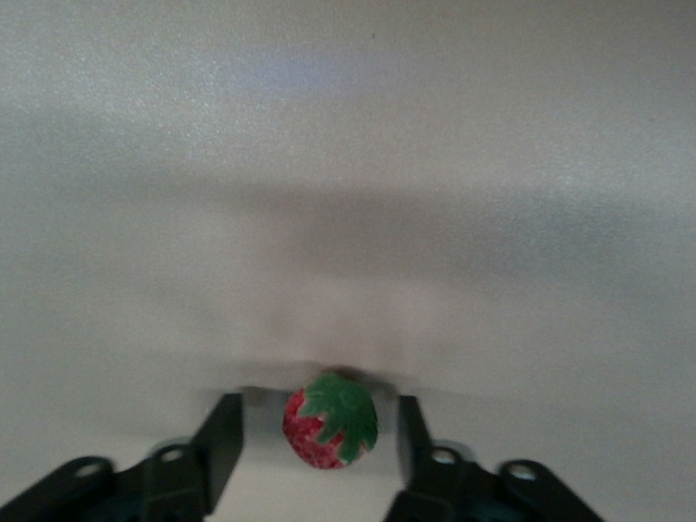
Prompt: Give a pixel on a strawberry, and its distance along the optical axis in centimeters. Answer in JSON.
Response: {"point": [331, 421], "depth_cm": 13.5}

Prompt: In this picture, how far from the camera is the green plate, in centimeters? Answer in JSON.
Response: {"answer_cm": null}

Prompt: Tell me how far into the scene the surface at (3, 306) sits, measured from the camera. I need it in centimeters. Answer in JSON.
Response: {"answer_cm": 14.7}

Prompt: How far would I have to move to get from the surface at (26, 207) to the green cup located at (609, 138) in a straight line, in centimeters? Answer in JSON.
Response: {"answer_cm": null}

